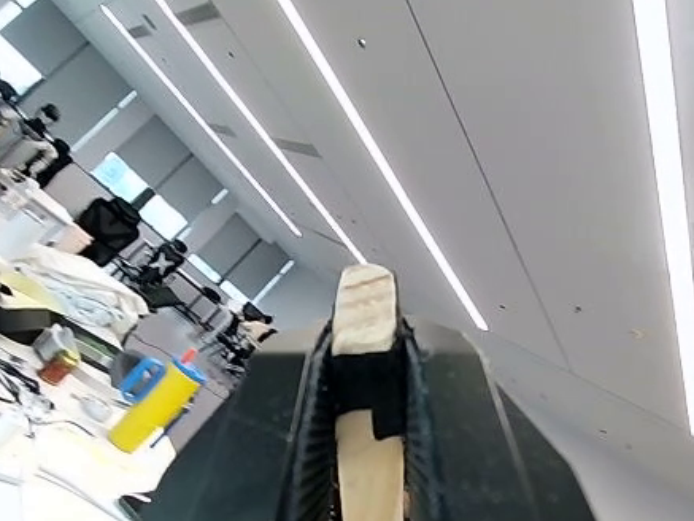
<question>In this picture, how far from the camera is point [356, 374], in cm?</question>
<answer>8.3 cm or so.</answer>
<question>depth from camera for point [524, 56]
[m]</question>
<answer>Its depth is about 2.416 m.</answer>
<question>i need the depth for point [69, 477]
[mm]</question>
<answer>762 mm from the camera.</answer>
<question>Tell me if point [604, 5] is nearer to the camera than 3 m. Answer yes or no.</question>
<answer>yes</answer>
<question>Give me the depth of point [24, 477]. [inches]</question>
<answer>Maybe 26.0 in.</answer>
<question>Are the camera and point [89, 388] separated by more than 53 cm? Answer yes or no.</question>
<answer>yes</answer>
